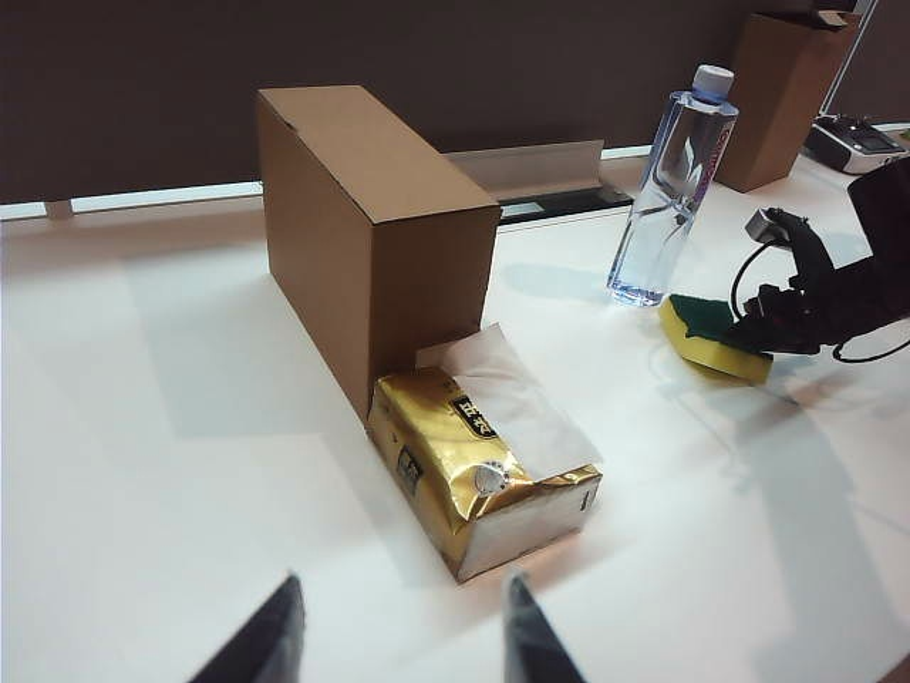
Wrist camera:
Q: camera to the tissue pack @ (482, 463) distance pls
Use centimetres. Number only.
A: 38.6
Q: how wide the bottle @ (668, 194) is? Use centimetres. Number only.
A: 6.1
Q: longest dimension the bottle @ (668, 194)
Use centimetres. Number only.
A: 23.4
